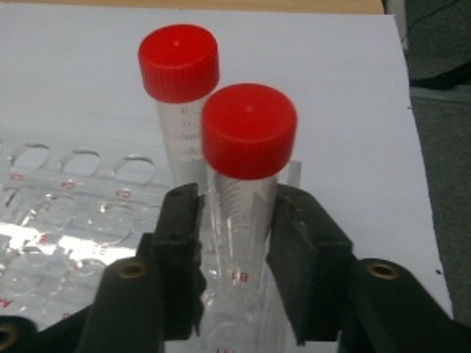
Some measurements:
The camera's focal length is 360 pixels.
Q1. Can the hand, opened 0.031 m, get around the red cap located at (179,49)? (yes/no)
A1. yes

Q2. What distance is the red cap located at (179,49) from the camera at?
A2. 0.089 m

